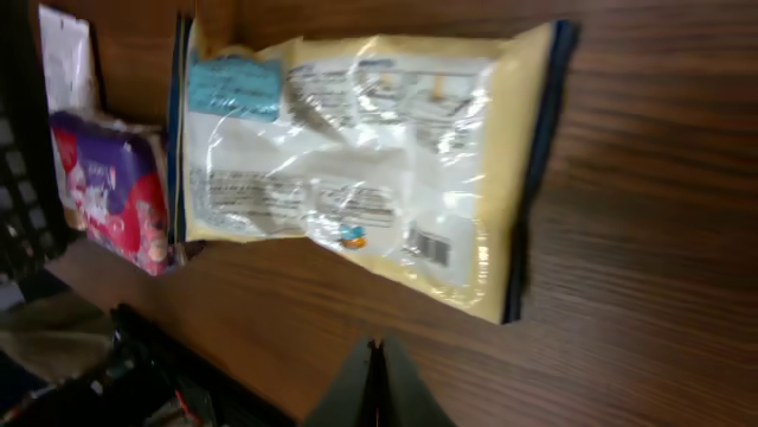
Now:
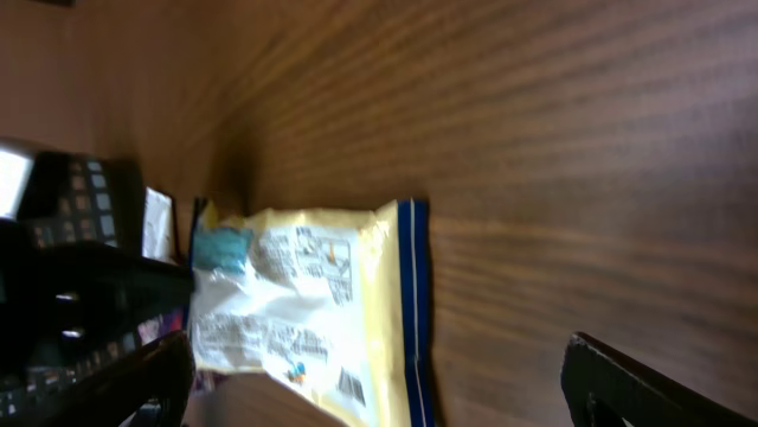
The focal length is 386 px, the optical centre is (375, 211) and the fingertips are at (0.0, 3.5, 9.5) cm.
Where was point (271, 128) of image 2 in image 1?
out of view
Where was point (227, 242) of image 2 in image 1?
[248, 76]
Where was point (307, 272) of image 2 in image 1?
[371, 118]
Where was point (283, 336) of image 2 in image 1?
[336, 196]
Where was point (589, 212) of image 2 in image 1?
out of view
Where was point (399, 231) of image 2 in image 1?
[548, 64]
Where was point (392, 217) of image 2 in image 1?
[538, 44]
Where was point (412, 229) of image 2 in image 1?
[557, 63]
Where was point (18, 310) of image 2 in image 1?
out of view
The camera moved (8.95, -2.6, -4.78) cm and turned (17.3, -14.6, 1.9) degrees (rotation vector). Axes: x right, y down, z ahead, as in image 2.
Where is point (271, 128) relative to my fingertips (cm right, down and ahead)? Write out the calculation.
Same point in image 1: out of view, so can't triangulate
Depth ≈ 27.6 cm
Right of the camera = (x - centre x) * depth / focal length = (271 - 375) * 27.6 / 386 = -7.4 cm
Down from the camera = (y - centre y) * depth / focal length = (128 - 211) * 27.6 / 386 = -5.9 cm
Offset = (right, down, depth) - fingertips = (-7.4, -5.9, 27.6) - (0.0, 3.5, 9.5) = (-7.4, -9.4, 18.1) cm
Would the fingertips close on that exact spot? no
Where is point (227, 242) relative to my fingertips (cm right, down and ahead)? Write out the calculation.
Same point in image 1: (248, 76)
Lens distortion: small
Without the rotation = (248, 76) rotated by (-17.3, 14.6, -1.9) degrees = (353, 204)
Parallax in x = 353 - 227 = 126 px
Pixels from centre = 353 - 375 = -22 px
Depth = (focal length * move right - pixels from centre * move ahead) / parallax = (386 * 8.95 - (-22) * (-4.78)) / 126 = (3454.7 - 105.16) / 126 = 3349.54 / 126 = 26.6 cm
Right of the camera = (x - centre x) * depth / focal length = (227 - 375) * 26.6 / 386 = -10.2 cm
Down from the camera = (y - centre y) * depth / focal length = (242 - 211) * 26.6 / 386 = 2.1 cm
Offset = (right, down, depth) - fingertips = (-10.2, 2.1, 26.6) - (0.0, 3.5, 9.5) = (-10.2, -1.4, 17.1) cm
Would the fingertips close on that exact spot? no
